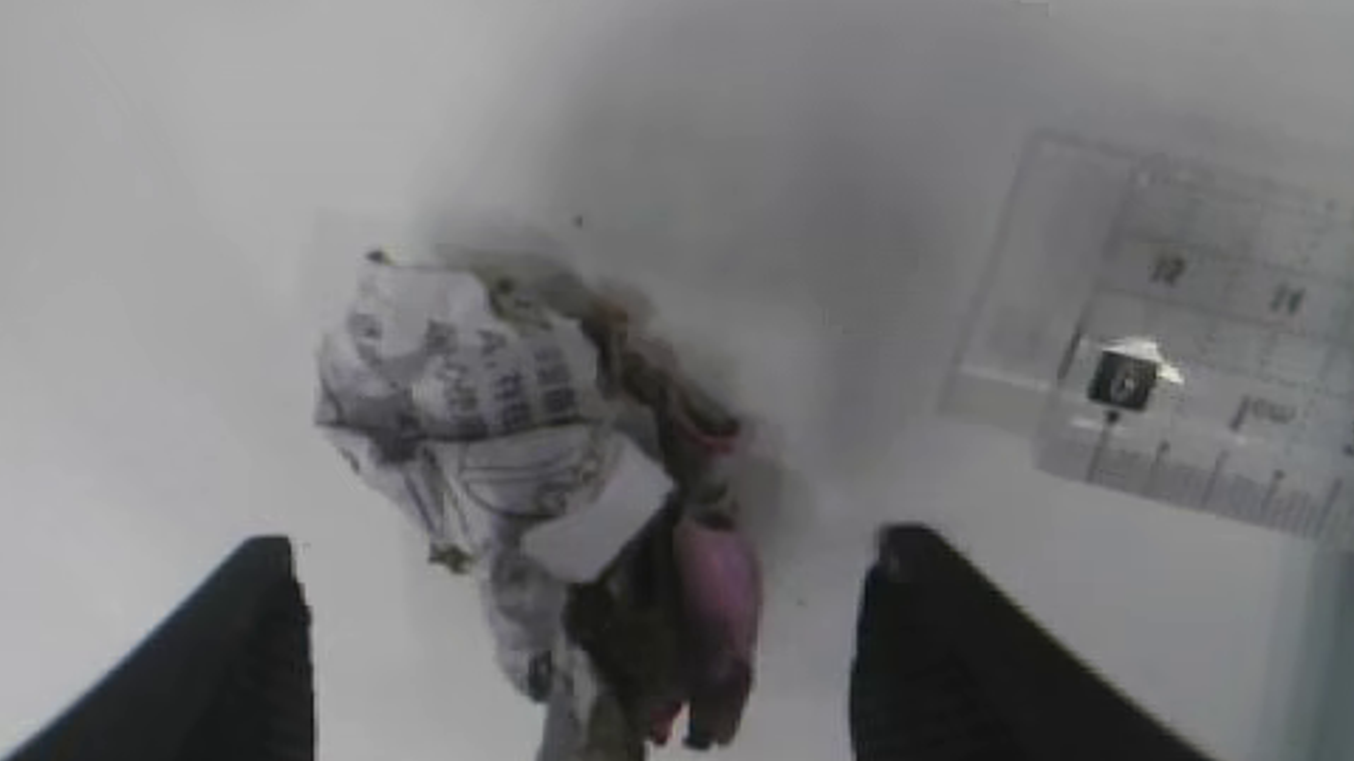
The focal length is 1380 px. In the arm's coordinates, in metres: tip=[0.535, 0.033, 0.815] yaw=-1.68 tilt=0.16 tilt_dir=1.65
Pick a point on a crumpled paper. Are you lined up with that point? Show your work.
Crumpled paper: at (541, 547)
Going straight down, the gripper lands at: (574, 572)
Error right in the picture ≈ -0.002 m
Error up in the picture ≈ 0.004 m
Picture right, in the arm's axes = (cos(yaw), sin(yaw)) = (cos(-1.68), sin(-1.68)) = (-0.109, -0.994)
Picture up, in the arm's axes = (-sin(yaw), cos(yaw)) = (0.994, -0.109)
Move = error right · picture right + error up · picture up = -0.002 · (-0.109, -0.994) + 0.004 · (0.994, -0.109) = (0.004, 0.002) m
Goal = tip + move = (0.535, 0.033) + (0.004, 0.002) = (0.539, 0.035) m
Length of the move = √(0.004² + 0.002²) = 0.004 m
Lined up (within 0.02 m)? 0.004 < 0.02, so yes
